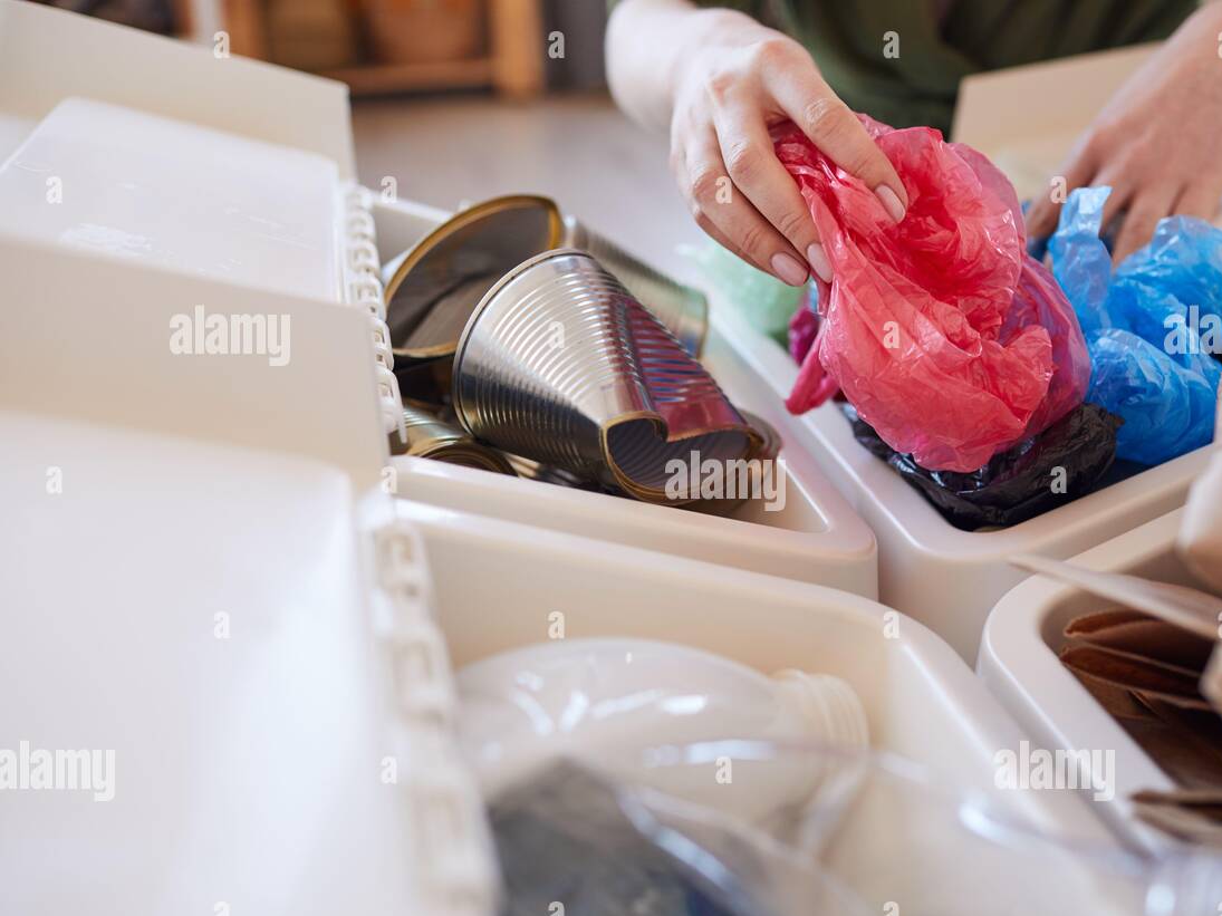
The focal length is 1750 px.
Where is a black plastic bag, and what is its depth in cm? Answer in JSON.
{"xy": [1013, 471], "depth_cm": 93.9}
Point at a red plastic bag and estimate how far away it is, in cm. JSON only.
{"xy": [936, 304], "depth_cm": 90.6}
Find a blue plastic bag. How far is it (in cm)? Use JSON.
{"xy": [1180, 326], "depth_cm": 98.3}
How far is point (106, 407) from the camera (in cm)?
86.5
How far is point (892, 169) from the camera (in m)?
0.930
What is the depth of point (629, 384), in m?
0.898
